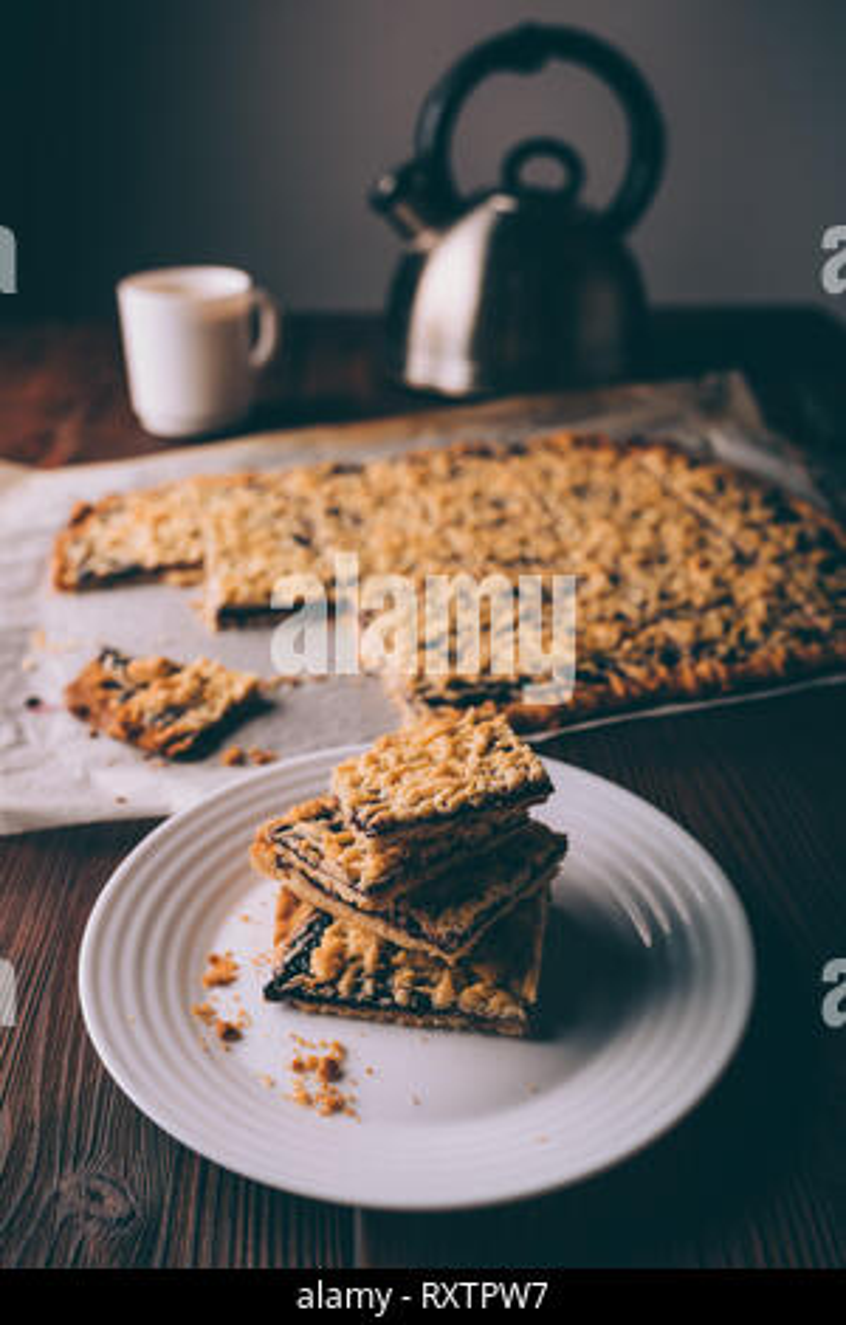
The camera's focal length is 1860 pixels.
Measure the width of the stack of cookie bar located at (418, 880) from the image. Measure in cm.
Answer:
Approx. 9.4 cm
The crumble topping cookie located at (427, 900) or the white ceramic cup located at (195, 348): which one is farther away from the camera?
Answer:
The white ceramic cup
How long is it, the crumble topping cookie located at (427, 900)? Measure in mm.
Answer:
Approx. 96 mm
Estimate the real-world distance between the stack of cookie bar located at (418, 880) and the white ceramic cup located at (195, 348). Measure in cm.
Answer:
Approx. 54.4 cm
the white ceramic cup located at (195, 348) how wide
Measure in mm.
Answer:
Approx. 98 mm
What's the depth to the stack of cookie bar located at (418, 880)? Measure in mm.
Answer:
Approx. 605 mm
